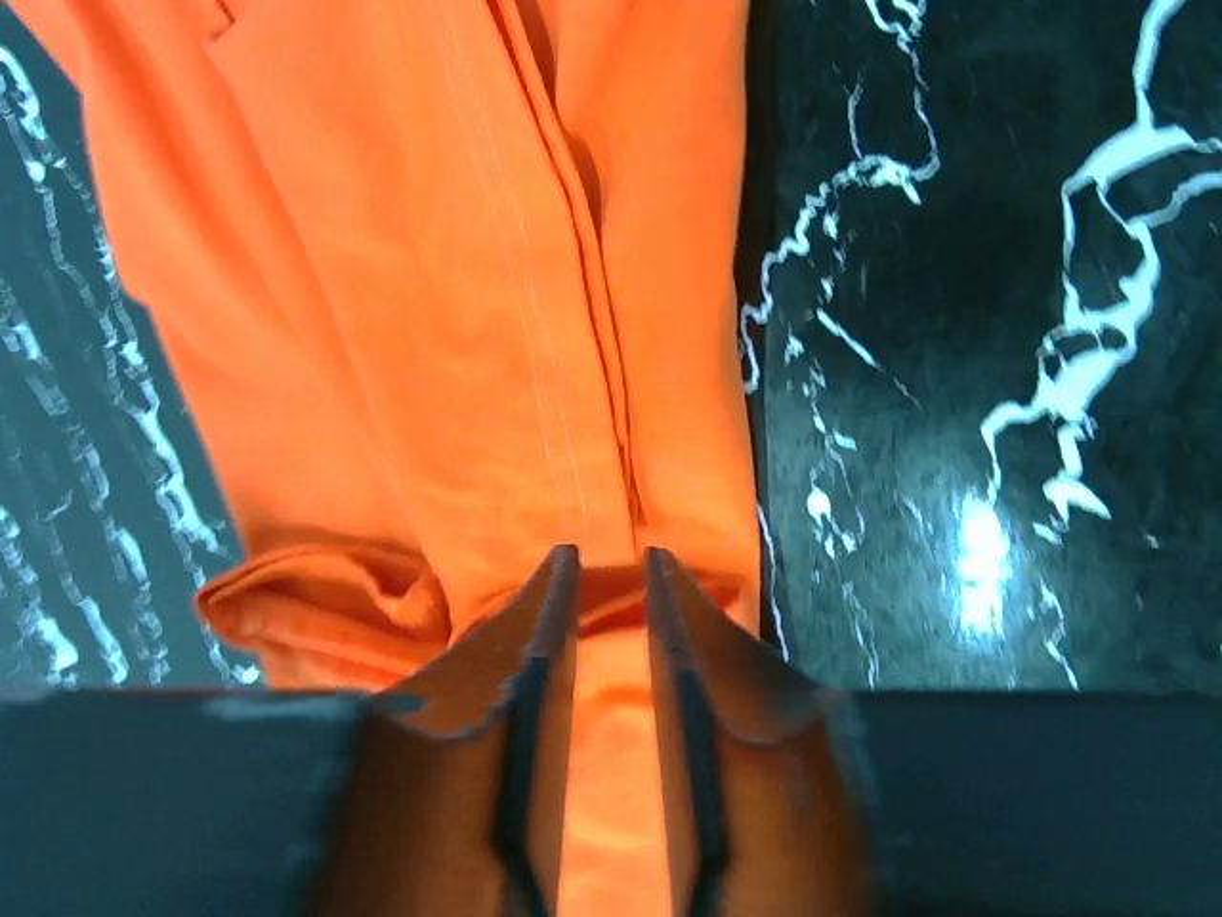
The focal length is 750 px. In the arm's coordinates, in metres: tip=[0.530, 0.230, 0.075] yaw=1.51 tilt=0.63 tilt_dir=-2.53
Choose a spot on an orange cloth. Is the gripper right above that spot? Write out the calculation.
Orange cloth: at (422, 234)
Going straight down, the gripper lands at: (695, 471)
Error right in the picture: about -0.073 m
Error up in the picture: about 0.058 m
Picture right, in the arm's axes = (cos(yaw), sin(yaw)) = (cos(1.51), sin(1.51)) = (0.061, 0.998)
Picture up, in the arm's axes = (-sin(yaw), cos(yaw)) = (-0.998, 0.061)
Move = error right * picture right + error up * picture up = -0.073 * (0.061, 0.998) + 0.058 * (-0.998, 0.061) = (-0.062, -0.069) m
Target = tip + move = (0.530, 0.230) + (-0.062, -0.069) = (0.468, 0.161) m
Distance to move = sqrt((-0.062)^2 + (-0.069)^2) = 0.093 m
Lined up (within 0.02 m)? 0.093 >= 0.02, so no
